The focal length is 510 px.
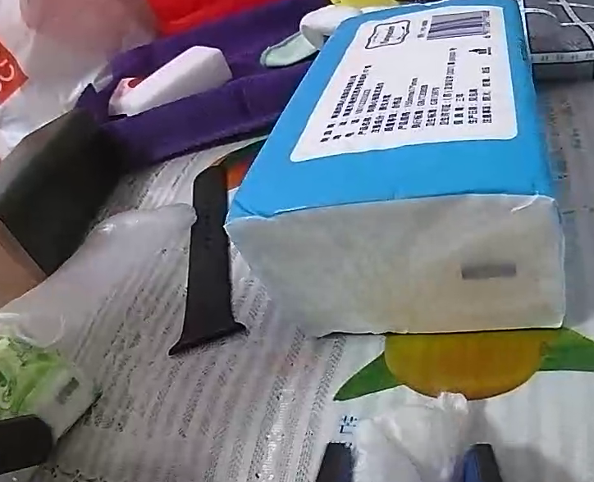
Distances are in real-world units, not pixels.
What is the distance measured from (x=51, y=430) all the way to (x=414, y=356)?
13.9 centimetres

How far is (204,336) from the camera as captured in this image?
0.195 meters

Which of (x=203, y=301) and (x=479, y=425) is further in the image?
(x=203, y=301)

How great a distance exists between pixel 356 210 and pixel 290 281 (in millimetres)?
37

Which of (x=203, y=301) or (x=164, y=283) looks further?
(x=164, y=283)

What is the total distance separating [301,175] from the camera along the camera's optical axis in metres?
0.140

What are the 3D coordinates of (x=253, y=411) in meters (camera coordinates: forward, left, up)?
(0.158, 0.016, -0.054)

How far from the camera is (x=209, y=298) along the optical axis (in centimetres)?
21.1

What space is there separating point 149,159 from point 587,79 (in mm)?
277

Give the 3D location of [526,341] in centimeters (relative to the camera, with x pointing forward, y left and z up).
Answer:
(13.7, -6.8, -2.9)

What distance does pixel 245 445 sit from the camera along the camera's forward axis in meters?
0.149

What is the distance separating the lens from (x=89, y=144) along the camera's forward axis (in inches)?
12.64

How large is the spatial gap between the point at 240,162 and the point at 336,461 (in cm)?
21.1

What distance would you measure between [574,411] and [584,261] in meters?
0.058

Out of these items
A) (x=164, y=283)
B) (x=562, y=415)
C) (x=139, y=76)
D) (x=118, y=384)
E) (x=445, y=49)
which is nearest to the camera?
(x=562, y=415)

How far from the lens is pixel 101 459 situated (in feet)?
0.553

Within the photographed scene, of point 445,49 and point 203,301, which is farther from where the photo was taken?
point 203,301

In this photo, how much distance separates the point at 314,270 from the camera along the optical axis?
5.70 inches

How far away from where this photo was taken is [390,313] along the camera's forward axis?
15.0 cm

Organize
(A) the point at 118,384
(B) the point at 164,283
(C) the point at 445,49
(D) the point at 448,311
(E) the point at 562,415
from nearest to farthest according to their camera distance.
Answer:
(E) the point at 562,415 → (D) the point at 448,311 → (C) the point at 445,49 → (A) the point at 118,384 → (B) the point at 164,283

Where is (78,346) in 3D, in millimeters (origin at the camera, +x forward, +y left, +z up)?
(226, 108, -45)

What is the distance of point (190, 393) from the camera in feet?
0.573

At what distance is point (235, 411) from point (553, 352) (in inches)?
4.05
